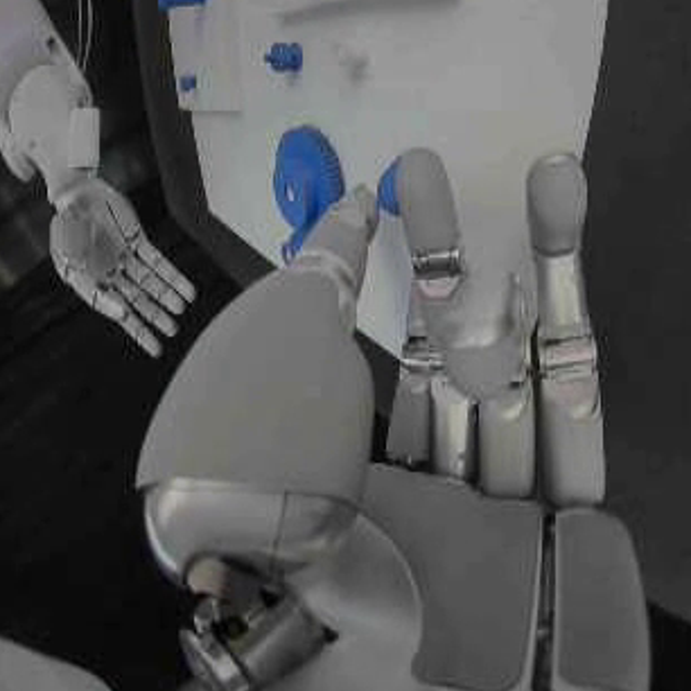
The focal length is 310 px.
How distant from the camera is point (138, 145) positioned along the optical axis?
842 mm

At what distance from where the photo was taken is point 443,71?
9.5 centimetres

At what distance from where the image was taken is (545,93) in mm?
74

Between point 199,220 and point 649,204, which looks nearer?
point 649,204

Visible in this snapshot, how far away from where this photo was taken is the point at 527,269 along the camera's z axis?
4.33 inches

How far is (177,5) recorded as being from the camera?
0.489ft

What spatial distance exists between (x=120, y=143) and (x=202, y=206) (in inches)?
30.87

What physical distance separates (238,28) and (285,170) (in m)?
0.105

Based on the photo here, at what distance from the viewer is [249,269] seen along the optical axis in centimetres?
33.9

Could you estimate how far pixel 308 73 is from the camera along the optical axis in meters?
0.144

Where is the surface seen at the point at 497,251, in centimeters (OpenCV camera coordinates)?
(6.4, -3.1, 11.6)

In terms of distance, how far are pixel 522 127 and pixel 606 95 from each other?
3.2 centimetres

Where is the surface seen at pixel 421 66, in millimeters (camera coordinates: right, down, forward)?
(29, -90, 101)

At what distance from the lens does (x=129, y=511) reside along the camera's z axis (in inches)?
21.27

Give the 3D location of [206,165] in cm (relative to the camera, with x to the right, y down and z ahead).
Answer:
(-16.1, -15.6, 30.5)

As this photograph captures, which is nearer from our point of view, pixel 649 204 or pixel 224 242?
pixel 649 204

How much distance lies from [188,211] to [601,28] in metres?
0.534

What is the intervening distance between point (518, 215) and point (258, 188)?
20.6 cm

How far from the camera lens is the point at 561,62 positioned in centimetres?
6.5

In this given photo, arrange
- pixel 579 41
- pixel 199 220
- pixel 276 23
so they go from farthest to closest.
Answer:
pixel 199 220, pixel 276 23, pixel 579 41

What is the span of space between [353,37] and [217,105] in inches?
6.05

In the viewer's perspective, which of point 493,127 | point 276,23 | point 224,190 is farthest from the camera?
point 224,190

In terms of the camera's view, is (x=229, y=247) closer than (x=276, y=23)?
No
